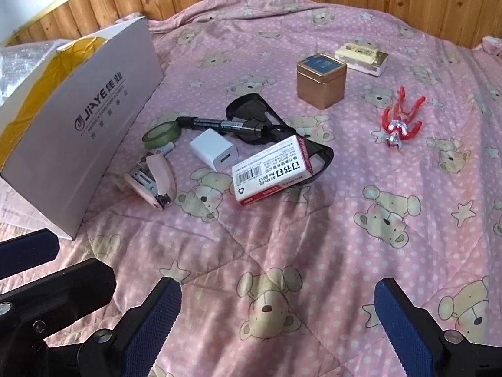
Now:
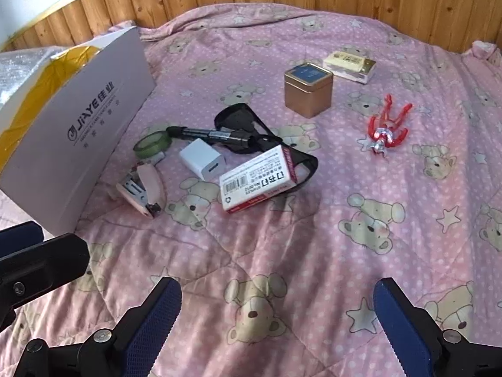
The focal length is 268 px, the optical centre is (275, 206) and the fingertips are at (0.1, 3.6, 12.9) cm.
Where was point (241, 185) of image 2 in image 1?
[255, 175]
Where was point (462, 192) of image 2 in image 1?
[477, 186]
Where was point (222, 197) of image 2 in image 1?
[235, 188]
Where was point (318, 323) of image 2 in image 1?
[334, 318]
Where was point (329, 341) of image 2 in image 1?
[346, 336]
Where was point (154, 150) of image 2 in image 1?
[163, 140]
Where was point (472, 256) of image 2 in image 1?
[487, 251]
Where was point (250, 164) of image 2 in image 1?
[264, 154]
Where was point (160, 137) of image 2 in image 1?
[169, 127]
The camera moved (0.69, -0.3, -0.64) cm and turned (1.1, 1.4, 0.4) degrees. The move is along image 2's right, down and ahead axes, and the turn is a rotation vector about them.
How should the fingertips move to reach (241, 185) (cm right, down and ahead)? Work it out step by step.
Match in image 1: (255, 175)
Lens distortion: small
With the camera's turn undone = (255, 175) rotated by (-1.1, -1.4, -0.4) degrees = (248, 180)
Disparity in x = 248 - 241 = 7 px, too small to triangulate
Depth ≈ 23.8 cm
Right of the camera = (x - centre x) × depth / focal length = (241 - 275) × 23.8 / 268 = -3.0 cm
Down from the camera = (y - centre y) × depth / focal length = (185 - 206) × 23.8 / 268 = -1.9 cm
Offset = (right, down, depth) - fingertips = (-3.0, -1.9, 23.8) - (0.1, 3.6, 12.9) = (-3.1, -5.5, 10.9) cm
If I closed now, would that point be between the fingertips? no
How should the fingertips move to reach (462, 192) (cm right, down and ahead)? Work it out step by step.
Match in image 1: (477, 186)
Lens distortion: too large to triangulate
Depth ≈ 22.2 cm
Right of the camera ≈ 18.7 cm
Down from the camera ≈ -1.4 cm
Offset = (right, down, depth) - fingertips = (18.7, -1.4, 22.2) - (0.1, 3.6, 12.9) = (18.6, -5.0, 9.3) cm
If I closed now, would that point be between the fingertips? no
